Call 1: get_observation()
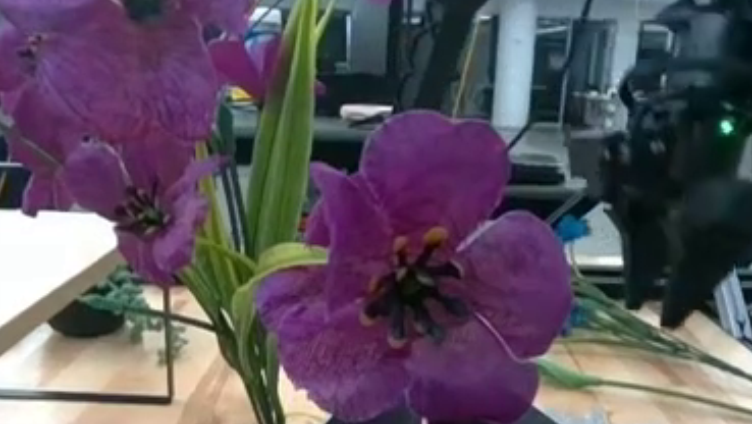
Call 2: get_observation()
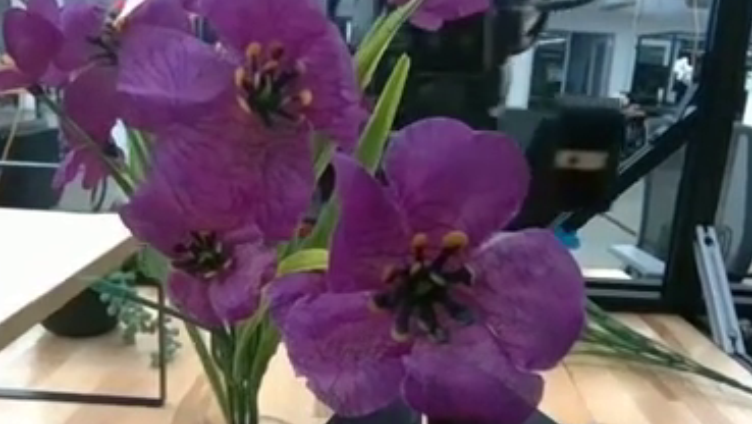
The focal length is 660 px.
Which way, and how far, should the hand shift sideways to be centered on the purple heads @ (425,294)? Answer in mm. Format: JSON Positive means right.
{"right_mm": -2}
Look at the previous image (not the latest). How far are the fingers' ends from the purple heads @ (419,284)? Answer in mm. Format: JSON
{"result_mm": 35}
